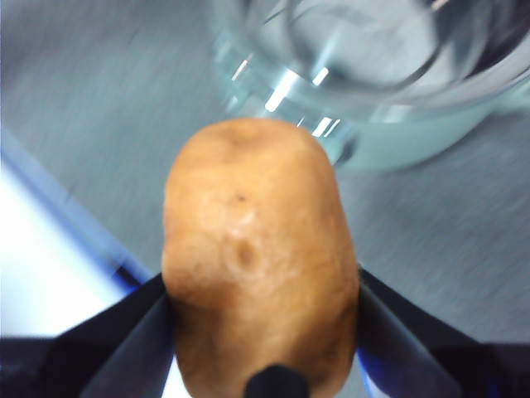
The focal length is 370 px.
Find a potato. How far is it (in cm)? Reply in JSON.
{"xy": [260, 275], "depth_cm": 8.4}
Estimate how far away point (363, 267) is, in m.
0.328
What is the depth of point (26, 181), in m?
0.353
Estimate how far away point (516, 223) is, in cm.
32.7
